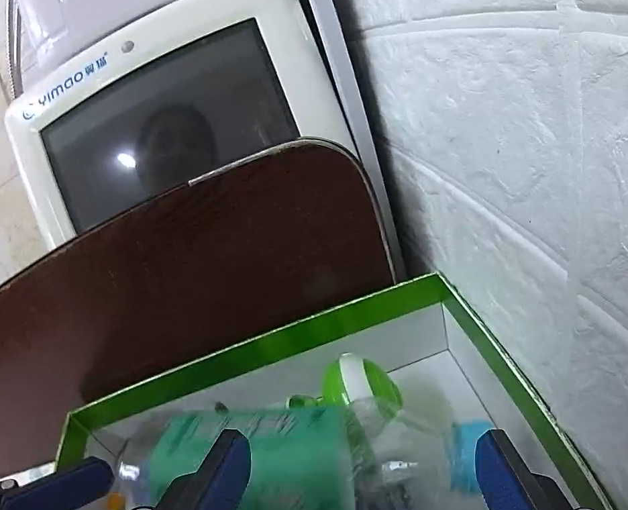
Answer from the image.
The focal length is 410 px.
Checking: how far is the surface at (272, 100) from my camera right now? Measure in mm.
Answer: 248
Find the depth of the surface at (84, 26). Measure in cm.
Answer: 23.7
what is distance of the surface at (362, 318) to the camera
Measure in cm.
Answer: 25.1
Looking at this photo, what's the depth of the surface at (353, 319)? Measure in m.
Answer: 0.250
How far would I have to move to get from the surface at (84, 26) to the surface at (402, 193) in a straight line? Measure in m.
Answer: 0.267
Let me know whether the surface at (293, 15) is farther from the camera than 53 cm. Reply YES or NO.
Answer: NO.
